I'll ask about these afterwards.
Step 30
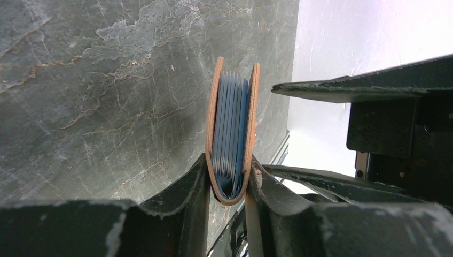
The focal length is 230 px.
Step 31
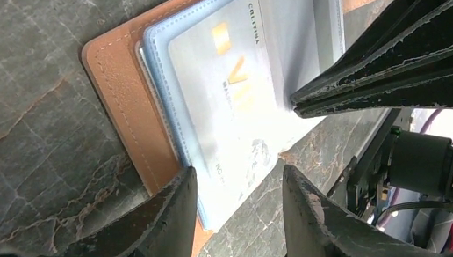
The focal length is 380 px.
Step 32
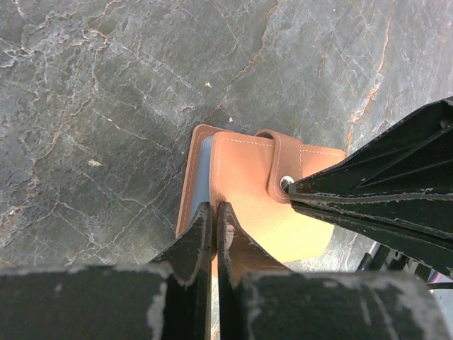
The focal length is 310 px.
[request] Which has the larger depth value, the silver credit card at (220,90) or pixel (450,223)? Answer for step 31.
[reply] pixel (450,223)
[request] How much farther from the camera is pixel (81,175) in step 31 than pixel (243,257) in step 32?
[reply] 0.040 meters
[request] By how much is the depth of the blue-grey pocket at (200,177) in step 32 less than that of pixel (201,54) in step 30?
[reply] 0.050 meters
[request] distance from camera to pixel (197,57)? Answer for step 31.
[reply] 0.138 meters
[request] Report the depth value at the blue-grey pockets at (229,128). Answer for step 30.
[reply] 0.117 meters
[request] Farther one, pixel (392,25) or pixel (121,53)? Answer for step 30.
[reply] pixel (392,25)
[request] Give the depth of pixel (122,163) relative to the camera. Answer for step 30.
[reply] 0.142 meters
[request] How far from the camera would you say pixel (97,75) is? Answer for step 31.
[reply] 0.117 meters
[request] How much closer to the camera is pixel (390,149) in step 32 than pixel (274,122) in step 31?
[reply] 0.042 meters
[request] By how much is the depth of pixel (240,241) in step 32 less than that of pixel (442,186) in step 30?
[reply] 0.039 meters
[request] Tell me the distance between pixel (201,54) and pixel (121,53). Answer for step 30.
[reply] 0.082 meters
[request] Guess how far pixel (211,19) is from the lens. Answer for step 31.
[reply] 0.140 meters
